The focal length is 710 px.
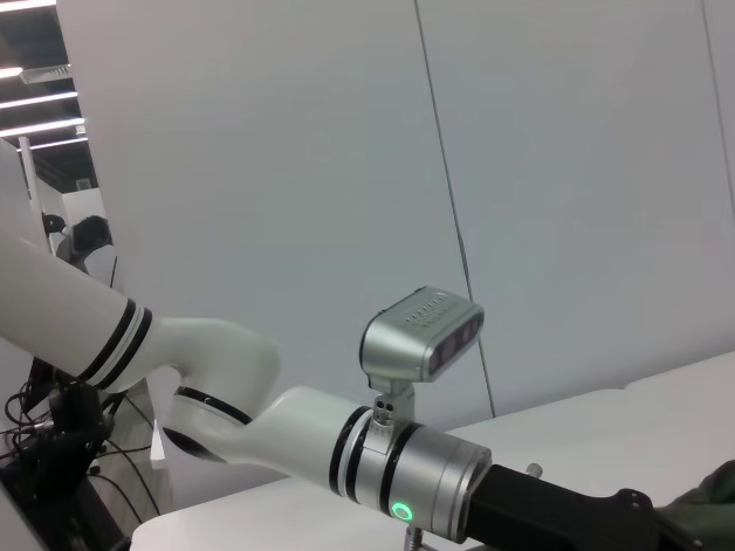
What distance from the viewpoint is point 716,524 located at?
0.489 meters

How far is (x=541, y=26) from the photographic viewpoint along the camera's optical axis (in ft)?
2.881

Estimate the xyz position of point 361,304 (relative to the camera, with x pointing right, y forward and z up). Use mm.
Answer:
(-8, 870, -36)

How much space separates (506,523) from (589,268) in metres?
0.593

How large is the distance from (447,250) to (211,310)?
29.7cm

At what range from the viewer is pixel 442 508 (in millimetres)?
410

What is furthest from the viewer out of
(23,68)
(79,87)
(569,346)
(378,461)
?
(23,68)

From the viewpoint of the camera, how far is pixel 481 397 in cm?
91.9

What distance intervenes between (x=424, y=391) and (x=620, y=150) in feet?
1.314

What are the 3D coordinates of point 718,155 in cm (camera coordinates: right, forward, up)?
(46.4, 94.6, 16.0)

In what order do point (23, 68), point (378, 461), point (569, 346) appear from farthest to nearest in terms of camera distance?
point (23, 68) > point (569, 346) > point (378, 461)

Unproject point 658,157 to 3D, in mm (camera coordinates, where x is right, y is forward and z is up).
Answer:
(379, 930, 154)

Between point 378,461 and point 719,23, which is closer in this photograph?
point 378,461

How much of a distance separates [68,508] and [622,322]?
145.3cm

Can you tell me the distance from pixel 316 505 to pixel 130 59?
51.9cm

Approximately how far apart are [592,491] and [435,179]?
41.3 cm

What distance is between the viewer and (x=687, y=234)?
3.124 ft

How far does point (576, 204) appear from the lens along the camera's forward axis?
91.5 cm

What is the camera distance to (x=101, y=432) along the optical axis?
5.100 feet

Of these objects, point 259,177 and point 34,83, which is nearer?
point 259,177

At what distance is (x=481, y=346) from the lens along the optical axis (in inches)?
35.92

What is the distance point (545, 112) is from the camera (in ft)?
2.928

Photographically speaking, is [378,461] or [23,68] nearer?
[378,461]
